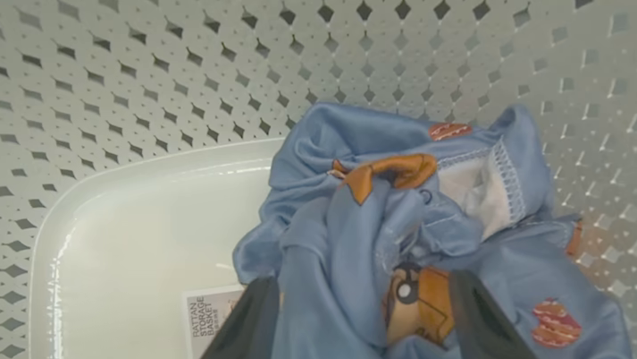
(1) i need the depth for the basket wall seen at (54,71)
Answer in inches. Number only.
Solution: 6.6
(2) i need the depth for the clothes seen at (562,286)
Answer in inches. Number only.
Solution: 5.9
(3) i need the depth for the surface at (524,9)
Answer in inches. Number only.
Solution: 5.4
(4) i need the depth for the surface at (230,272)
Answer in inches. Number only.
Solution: 8.5
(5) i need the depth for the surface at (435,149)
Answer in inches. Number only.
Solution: 7.3
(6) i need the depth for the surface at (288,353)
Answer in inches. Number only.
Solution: 5.1
